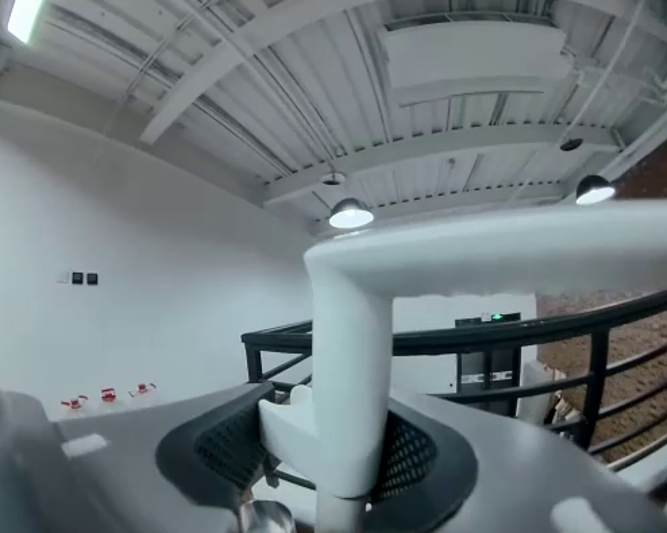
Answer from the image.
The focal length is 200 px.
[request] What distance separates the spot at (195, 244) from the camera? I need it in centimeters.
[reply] Roughly 195.6cm.
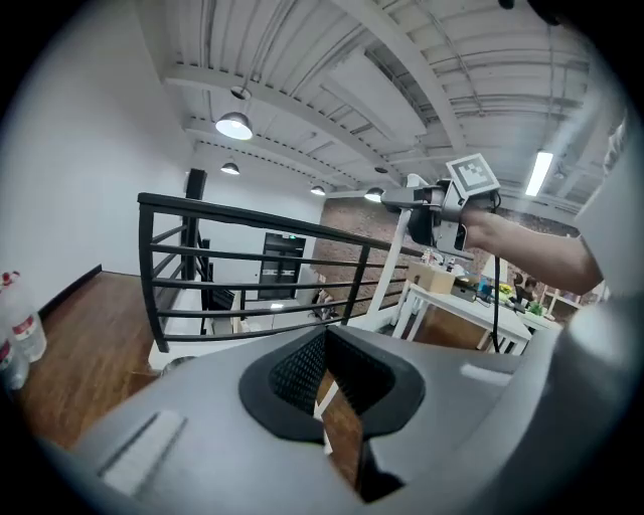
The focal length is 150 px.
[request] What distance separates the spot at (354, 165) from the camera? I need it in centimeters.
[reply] Roughly 415.2cm.
